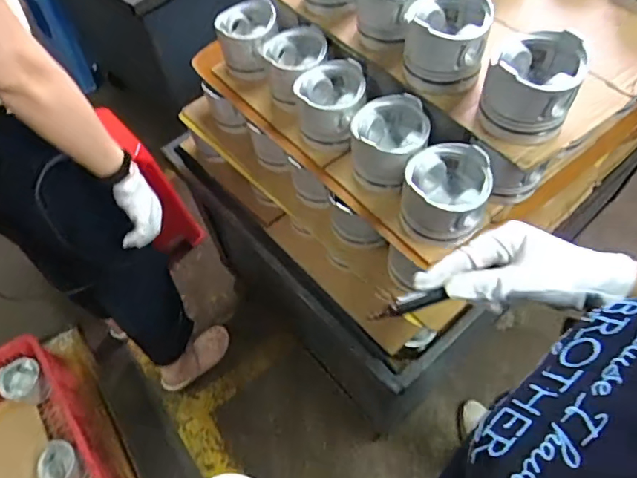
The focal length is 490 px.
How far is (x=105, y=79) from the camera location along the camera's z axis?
210.0 cm

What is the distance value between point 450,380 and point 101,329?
1.070 m

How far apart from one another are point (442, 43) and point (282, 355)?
1100 millimetres

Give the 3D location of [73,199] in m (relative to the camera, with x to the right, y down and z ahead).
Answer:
(-0.398, -0.064, 0.792)

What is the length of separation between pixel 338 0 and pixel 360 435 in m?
1.089

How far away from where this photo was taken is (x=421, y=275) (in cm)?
41.0

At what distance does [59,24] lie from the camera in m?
1.900

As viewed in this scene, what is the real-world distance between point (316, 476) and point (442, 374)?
1.495 ft

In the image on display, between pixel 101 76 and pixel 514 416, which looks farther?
pixel 101 76

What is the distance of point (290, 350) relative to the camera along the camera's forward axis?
1.479 m

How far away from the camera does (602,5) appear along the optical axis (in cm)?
73.1

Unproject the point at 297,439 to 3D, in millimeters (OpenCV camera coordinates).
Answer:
(-59, 558, 1361)

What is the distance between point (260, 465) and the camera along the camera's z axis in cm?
132.6

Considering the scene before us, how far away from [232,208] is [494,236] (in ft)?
2.110

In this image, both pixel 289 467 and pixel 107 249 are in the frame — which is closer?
pixel 107 249

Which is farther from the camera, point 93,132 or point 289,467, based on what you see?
point 289,467

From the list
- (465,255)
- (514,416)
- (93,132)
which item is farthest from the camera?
(93,132)

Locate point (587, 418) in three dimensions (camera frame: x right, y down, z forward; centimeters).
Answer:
(15.1, 10.1, 27.4)

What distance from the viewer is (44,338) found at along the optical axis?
141.4 centimetres

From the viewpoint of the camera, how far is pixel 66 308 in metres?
1.431

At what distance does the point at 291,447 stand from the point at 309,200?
84.5 centimetres

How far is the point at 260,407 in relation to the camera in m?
1.414

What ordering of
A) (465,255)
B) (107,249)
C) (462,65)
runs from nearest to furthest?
1. (465,255)
2. (462,65)
3. (107,249)
